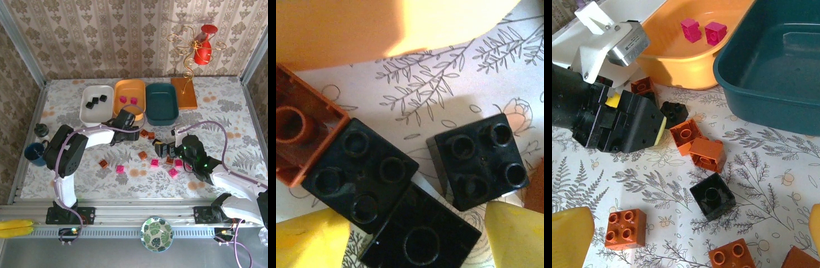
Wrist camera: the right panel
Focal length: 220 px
the lone black brick at (712, 195) less than 300 millimetres from the end effector fingertips
Yes or no?
yes
Is the teal tray at (797, 73) to your left, gripper-wise? Yes or no?
no
In the direction the gripper is pointing, how far off is the teal tray at (797, 73)? Tell me briefly.
Still 235 millimetres.
Up or down in my own frame, to aim at the teal tray at (797, 73)? Tell me briefly.
Up, toward the teal tray at (797, 73).
